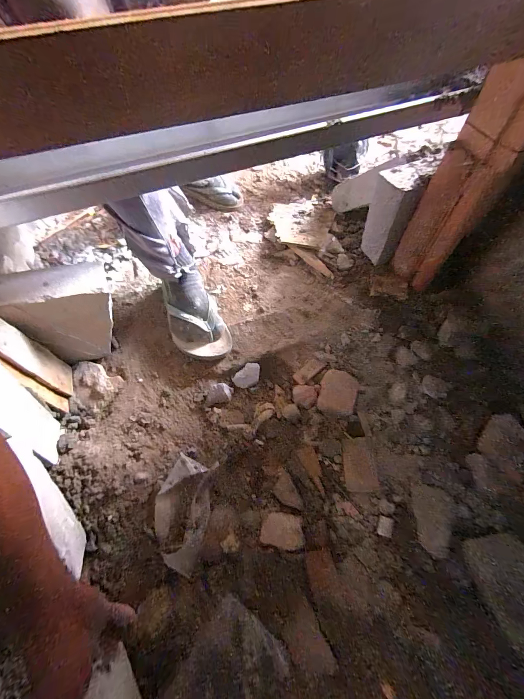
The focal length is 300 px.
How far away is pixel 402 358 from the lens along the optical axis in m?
0.636

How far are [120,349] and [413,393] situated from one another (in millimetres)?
619

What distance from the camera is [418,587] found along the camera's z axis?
0.441m

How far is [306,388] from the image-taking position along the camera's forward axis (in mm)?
616

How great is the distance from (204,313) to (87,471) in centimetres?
35.2

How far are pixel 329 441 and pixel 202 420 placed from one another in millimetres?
248

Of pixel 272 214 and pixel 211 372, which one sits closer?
pixel 211 372

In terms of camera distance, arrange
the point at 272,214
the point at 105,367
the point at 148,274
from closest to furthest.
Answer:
the point at 105,367 < the point at 148,274 < the point at 272,214

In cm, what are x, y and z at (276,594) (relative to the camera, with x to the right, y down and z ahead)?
(2.2, 37.4, 45.5)

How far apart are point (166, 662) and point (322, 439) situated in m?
0.396

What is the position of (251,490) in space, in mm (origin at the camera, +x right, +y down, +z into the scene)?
(-19, 248, 524)

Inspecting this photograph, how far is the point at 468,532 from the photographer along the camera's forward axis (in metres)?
0.469

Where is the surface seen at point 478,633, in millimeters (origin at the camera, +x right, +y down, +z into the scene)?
(292, 383, 402)

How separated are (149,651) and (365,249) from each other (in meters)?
0.850

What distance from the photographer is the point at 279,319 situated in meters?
0.681

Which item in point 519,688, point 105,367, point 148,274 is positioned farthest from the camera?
point 148,274

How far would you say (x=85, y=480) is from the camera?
0.505 meters

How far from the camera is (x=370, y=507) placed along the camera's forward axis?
0.507m

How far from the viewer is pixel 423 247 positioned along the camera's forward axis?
0.613 m

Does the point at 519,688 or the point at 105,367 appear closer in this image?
the point at 519,688

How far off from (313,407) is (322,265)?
358 millimetres

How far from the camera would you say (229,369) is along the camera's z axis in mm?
618

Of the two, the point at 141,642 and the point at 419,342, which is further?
the point at 419,342
